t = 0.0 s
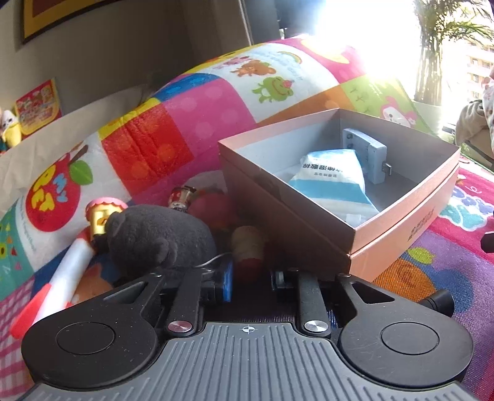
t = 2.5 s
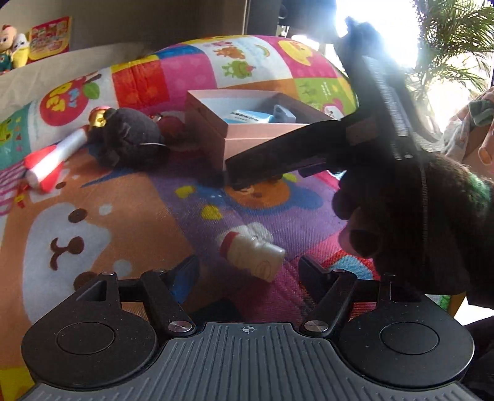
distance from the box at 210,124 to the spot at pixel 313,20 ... 1.684 metres
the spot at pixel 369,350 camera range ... 0.046 metres
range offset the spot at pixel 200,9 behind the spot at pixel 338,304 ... 0.683 metres
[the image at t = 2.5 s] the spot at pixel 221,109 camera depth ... 0.401 metres
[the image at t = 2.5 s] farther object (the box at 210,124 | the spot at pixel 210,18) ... The spot at pixel 210,18
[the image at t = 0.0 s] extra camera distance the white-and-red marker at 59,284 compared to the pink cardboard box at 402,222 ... 0.033 metres
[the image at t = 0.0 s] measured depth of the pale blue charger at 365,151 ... 0.241 metres
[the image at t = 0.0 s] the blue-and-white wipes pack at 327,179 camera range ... 0.190 metres
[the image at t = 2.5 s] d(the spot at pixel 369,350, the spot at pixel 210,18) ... 1.026 metres
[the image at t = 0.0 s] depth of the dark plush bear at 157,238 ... 0.136 metres
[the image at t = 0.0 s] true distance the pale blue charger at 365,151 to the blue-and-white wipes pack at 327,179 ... 0.094 metres
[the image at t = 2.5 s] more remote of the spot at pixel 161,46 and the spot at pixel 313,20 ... The spot at pixel 313,20
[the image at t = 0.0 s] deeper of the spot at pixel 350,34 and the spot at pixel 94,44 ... The spot at pixel 350,34
